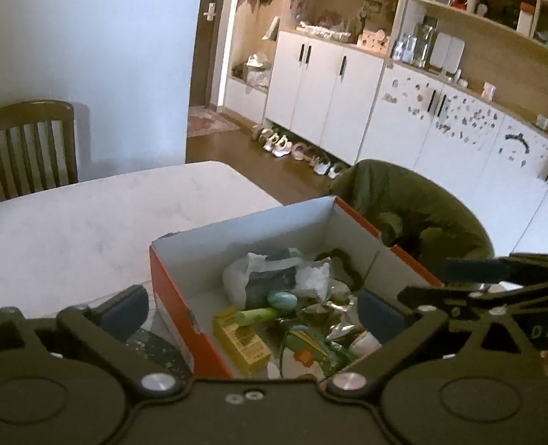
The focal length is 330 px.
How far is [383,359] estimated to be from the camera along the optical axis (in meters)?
0.069

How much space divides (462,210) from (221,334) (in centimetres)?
65.7

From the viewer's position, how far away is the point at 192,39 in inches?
45.92

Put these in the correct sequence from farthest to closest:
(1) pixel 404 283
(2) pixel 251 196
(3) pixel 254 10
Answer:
1. (3) pixel 254 10
2. (2) pixel 251 196
3. (1) pixel 404 283

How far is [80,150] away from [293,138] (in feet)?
5.983

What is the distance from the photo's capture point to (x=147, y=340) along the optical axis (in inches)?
13.52

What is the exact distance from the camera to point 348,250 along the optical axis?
47.5cm

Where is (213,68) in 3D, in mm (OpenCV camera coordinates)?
(-582, -1518, 2923)

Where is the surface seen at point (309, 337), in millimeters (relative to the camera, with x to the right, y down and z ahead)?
(39, 122, 330)

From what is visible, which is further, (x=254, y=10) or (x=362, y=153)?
(x=254, y=10)

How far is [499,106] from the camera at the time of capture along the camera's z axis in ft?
4.513

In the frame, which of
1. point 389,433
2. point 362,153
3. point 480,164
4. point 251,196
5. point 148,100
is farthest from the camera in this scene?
point 362,153

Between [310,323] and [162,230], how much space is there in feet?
0.895

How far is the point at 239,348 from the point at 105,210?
346 mm

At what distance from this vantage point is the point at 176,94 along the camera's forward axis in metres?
1.280

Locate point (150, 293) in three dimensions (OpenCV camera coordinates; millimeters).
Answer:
(-160, 94, 396)

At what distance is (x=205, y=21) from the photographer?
258.7cm

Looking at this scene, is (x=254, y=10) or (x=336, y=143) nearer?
(x=336, y=143)

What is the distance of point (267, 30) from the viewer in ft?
8.436

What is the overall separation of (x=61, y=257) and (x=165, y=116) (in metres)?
1.053

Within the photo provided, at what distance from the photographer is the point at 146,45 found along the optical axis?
1054 mm

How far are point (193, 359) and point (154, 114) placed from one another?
1.217 m

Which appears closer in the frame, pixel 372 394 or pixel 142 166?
pixel 372 394
